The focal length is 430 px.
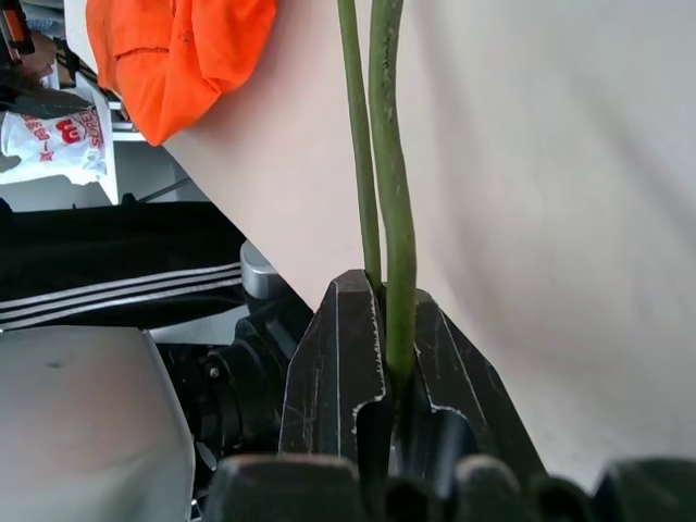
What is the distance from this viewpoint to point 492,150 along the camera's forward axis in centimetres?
11.4

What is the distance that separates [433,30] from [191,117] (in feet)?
0.459

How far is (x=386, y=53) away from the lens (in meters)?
0.067

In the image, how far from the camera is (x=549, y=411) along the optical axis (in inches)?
4.38

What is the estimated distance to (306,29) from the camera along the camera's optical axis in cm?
16.6

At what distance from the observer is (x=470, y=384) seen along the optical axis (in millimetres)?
62

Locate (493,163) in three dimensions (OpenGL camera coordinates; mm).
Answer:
(41, 25, -114)

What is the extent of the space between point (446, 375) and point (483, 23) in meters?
0.094

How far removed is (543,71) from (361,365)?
8.4 centimetres

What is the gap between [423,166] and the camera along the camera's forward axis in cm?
13.3

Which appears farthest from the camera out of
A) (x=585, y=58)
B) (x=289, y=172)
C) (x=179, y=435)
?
(x=179, y=435)

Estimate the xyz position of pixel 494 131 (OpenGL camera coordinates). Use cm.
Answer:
(4.0, 3.4, -11.3)

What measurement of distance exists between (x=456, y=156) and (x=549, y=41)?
3.6 centimetres

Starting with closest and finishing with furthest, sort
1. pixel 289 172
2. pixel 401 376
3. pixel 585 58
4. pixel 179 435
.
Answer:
pixel 401 376 < pixel 585 58 < pixel 289 172 < pixel 179 435

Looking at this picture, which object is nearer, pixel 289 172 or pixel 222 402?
pixel 289 172

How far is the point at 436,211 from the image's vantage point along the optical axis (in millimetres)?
131

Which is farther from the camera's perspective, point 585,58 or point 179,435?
point 179,435

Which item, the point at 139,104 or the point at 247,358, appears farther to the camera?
the point at 247,358

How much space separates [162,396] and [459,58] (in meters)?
0.275

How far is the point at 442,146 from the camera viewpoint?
0.126m

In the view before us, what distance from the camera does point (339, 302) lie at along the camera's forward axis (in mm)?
74

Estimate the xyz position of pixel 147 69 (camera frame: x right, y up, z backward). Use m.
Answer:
(-0.101, 0.099, -0.224)

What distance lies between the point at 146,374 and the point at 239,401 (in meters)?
0.073
